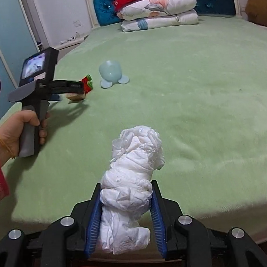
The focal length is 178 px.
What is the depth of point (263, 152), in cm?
19.3
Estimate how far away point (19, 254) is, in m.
0.050
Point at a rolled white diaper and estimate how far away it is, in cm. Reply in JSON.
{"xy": [132, 184], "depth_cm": 10.7}
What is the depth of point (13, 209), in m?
0.245
